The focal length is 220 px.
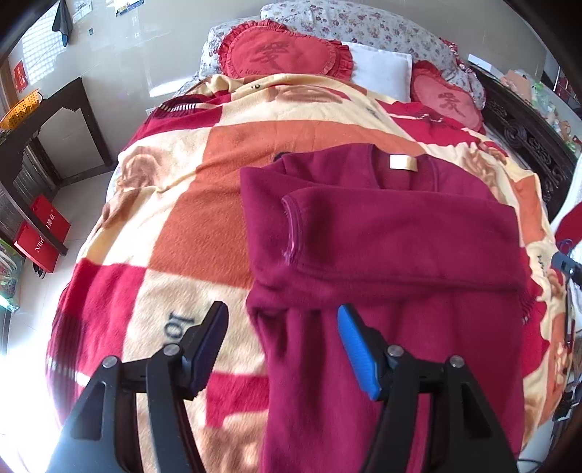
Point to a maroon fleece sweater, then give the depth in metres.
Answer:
[393, 240], 0.204 metres

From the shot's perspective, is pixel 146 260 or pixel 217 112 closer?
pixel 146 260

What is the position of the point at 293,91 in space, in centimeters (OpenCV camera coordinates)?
(2.1, -28.3, 32.9)

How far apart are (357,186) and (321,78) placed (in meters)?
0.319

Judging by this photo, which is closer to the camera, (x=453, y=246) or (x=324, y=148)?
(x=453, y=246)

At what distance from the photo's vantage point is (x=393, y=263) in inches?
7.62

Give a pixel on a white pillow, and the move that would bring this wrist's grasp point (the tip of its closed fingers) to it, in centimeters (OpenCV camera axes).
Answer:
[378, 69], offset (33.1, -64.1, 38.7)

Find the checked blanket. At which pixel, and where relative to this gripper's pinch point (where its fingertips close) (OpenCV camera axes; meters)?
(189, 226), offset (-0.095, -0.058, 0.088)

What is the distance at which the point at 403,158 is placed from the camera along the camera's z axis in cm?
23.6

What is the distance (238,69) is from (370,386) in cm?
80.4

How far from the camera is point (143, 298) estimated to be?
178 millimetres

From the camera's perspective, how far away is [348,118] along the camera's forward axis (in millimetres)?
294

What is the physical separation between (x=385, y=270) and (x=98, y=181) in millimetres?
1806

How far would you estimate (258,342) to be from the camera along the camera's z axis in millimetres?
179

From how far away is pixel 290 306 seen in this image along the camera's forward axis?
18.0 centimetres

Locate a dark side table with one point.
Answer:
[40, 120]

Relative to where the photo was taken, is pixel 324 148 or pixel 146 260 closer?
pixel 146 260

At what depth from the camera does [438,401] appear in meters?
0.051

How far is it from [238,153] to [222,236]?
11.5 cm

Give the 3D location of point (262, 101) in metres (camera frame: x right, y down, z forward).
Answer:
(-0.032, -0.258, 0.329)

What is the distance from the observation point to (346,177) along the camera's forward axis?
247 millimetres
